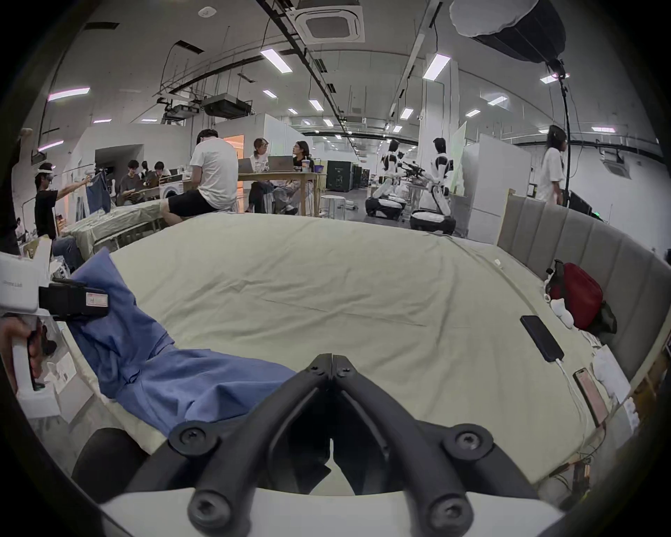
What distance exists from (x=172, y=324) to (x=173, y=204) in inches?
59.70

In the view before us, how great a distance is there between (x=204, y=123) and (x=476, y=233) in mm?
8838

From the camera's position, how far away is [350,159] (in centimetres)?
728.9

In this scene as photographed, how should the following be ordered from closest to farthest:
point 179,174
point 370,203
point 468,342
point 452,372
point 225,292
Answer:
point 452,372
point 468,342
point 225,292
point 179,174
point 370,203

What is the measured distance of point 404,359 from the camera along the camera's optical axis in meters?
0.280

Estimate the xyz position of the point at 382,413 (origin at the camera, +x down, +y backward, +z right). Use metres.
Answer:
(0.054, -0.061, 0.018)

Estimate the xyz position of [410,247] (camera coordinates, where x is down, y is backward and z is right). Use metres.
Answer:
(-0.088, -0.775, 0.305)

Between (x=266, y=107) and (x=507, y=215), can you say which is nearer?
(x=507, y=215)

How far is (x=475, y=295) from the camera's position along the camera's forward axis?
1.517 feet

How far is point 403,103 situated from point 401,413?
843.8cm

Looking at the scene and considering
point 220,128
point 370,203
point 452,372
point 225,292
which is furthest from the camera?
point 220,128

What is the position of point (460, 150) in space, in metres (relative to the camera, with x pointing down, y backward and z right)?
(-2.088, -2.646, 2.201)

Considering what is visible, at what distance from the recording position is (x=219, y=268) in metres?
0.496

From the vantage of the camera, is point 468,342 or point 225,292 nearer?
point 468,342

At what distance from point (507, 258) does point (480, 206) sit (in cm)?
231.4

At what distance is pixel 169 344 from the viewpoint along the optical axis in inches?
9.17

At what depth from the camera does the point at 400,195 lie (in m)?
3.713

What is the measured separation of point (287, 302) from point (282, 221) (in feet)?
2.387

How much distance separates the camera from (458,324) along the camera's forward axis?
356 mm

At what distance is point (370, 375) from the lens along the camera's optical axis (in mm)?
254

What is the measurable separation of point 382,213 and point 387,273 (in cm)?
331.5

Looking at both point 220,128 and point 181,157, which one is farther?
point 220,128

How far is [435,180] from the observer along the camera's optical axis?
7.940 feet
